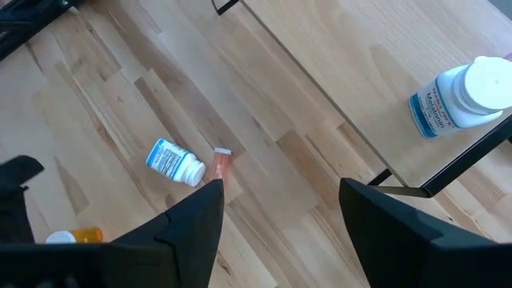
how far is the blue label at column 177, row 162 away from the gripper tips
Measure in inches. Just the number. 12.6
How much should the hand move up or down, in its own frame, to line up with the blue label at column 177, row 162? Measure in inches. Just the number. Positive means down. 4.3
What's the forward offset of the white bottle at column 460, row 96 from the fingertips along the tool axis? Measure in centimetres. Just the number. 9.7
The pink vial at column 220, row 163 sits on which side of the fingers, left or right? left
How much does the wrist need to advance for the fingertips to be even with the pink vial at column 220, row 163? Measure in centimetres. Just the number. 28.8
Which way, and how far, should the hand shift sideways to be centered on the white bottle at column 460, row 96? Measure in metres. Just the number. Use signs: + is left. -0.138
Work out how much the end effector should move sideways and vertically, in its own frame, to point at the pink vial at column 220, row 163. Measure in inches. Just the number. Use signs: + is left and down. 3.1, 4.8
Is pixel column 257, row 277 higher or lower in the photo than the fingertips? lower
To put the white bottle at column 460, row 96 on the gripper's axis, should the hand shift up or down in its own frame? up
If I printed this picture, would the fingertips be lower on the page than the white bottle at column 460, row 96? yes
